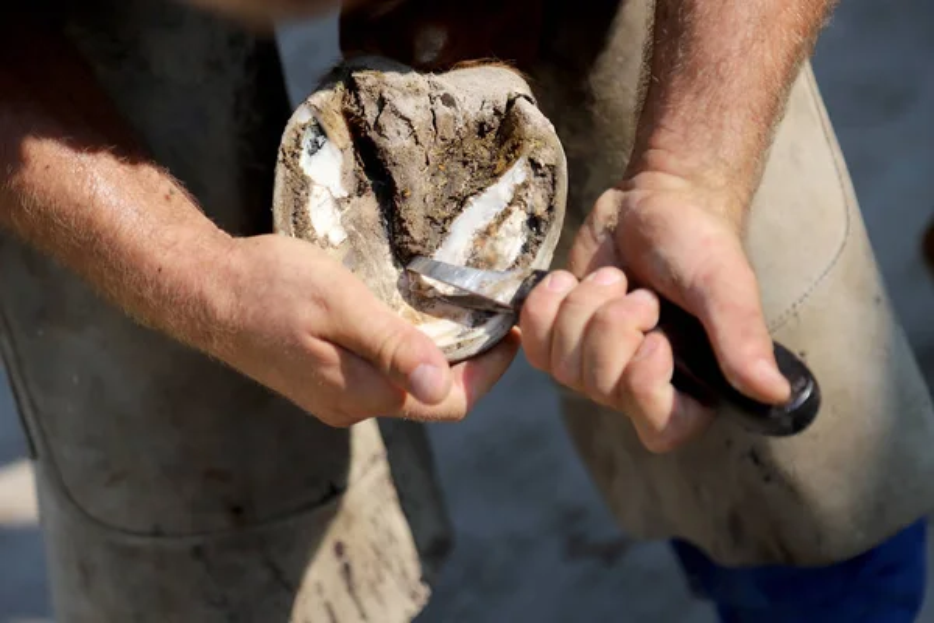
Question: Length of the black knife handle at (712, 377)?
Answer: ~125 mm.

